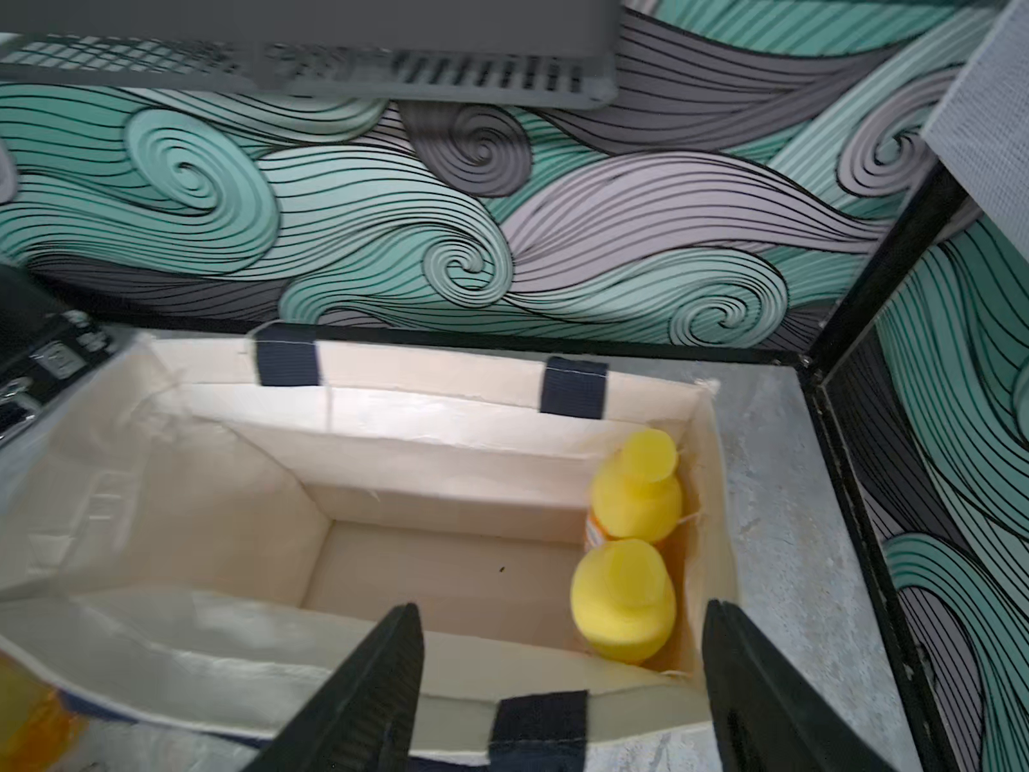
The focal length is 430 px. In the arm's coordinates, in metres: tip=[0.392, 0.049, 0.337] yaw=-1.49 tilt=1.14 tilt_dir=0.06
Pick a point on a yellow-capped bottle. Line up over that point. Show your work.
Yellow-capped bottle: pixel (621, 583)
Spot straight below the gripper: (546, 685)
Error right in the picture ≈ 0.034 m
Error up in the picture ≈ 0.038 m
Picture right, in the arm's axes = (cos(yaw), sin(yaw)) = (cos(-1.49), sin(-1.49)) = (0.081, -0.997)
Picture up, in the arm's axes = (-sin(yaw), cos(yaw)) = (0.997, 0.081)
Move = error right × picture right + error up × picture up = 0.034 × (0.081, -0.997) + 0.038 × (0.997, 0.081) = (0.041, -0.031) m
Target = tip + move = (0.392, 0.049) + (0.041, -0.031) = (0.433, 0.018) m
Length of the move = √(0.041² + (-0.031)²) = 0.051 m
Lined up before the move (within 0.02 m)? 0.051 ≥ 0.02, so no
